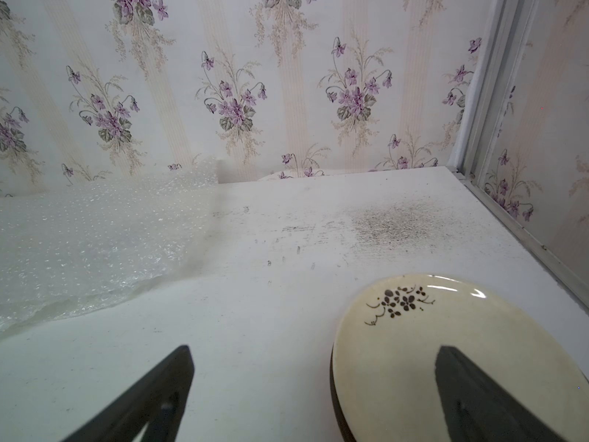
the cream dinner plate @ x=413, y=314 left-right relation to gripper:
Right
sensor-to-cream dinner plate distance:
8.6 inches
